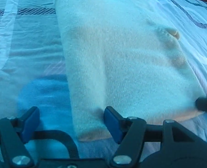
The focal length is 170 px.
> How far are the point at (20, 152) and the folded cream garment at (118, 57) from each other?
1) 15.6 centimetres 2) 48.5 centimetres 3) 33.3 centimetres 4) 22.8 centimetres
1)
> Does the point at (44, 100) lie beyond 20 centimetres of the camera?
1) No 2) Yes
1)
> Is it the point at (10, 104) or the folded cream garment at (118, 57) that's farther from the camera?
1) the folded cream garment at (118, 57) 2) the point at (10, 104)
1)
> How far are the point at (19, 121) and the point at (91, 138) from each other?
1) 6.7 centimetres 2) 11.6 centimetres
1)
